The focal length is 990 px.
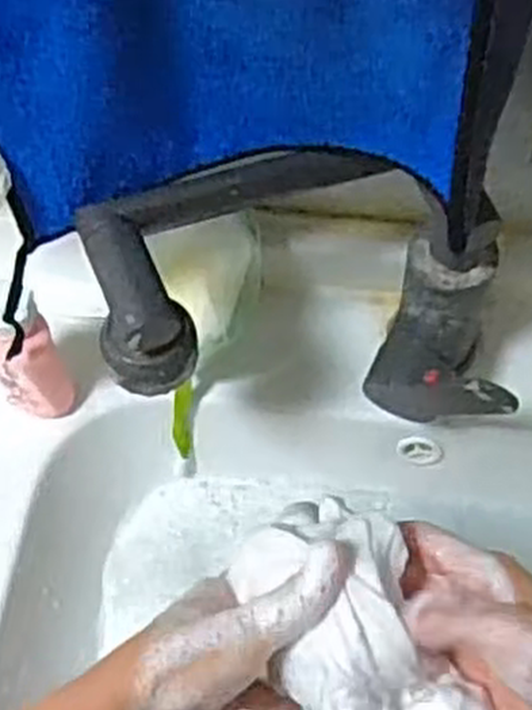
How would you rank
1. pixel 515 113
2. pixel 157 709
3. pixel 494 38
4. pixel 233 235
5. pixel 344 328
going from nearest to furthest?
pixel 494 38
pixel 157 709
pixel 515 113
pixel 233 235
pixel 344 328

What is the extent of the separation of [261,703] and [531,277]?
31.8cm

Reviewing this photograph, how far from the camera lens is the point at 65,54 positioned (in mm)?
402

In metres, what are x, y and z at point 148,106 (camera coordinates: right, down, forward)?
(-0.052, -0.110, 0.440)

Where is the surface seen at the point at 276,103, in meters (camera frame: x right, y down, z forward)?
(0.005, -0.112, 0.445)

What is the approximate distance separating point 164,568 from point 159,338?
0.855 ft

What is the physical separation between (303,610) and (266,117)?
0.719 feet

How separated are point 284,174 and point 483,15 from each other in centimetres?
14.5

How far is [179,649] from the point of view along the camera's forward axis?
15.87 inches

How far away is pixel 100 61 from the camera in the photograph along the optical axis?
409 mm

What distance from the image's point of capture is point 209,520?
673 mm

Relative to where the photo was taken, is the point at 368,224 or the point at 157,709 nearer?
the point at 157,709

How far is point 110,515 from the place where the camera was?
652 mm

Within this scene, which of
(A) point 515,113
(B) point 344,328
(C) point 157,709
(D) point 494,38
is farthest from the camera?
(B) point 344,328

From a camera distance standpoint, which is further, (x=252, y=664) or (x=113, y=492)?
(x=113, y=492)

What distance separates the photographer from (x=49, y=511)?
1.957 feet

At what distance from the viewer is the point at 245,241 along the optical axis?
0.595 m

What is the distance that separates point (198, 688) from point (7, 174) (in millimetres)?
236

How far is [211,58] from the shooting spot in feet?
1.388

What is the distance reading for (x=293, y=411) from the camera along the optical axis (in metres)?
0.664

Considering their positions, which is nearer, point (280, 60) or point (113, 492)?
point (280, 60)

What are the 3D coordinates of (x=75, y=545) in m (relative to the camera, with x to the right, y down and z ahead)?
(-0.121, 0.121, 0.623)

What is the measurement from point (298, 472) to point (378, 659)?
0.894 ft
